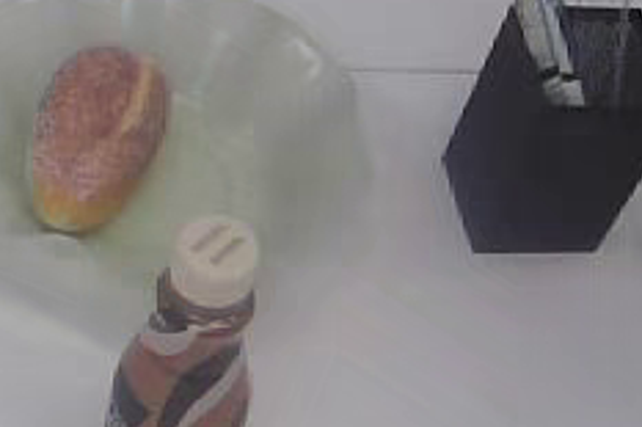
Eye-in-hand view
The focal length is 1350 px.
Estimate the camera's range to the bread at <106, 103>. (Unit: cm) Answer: 66.0
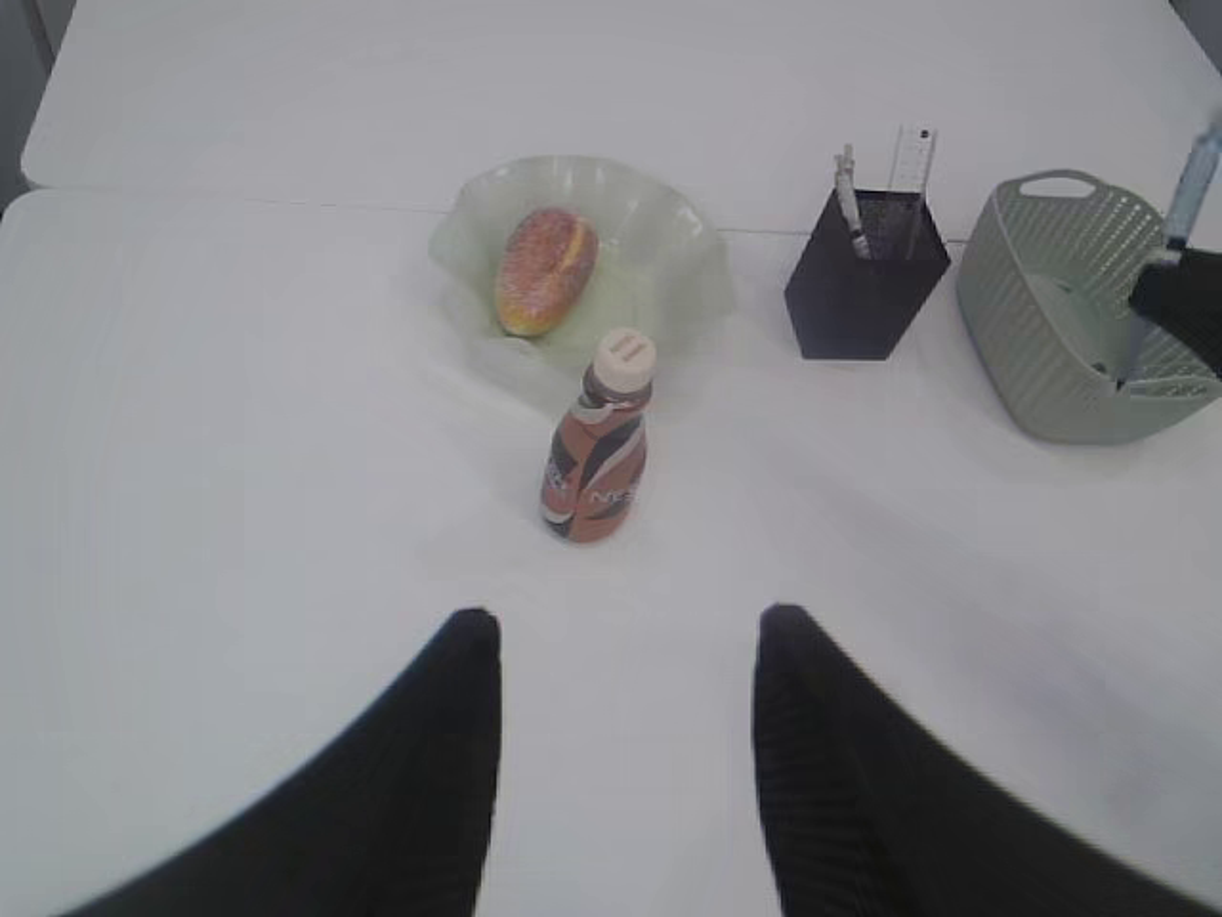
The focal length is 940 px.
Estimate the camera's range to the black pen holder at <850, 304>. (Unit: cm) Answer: 67.3
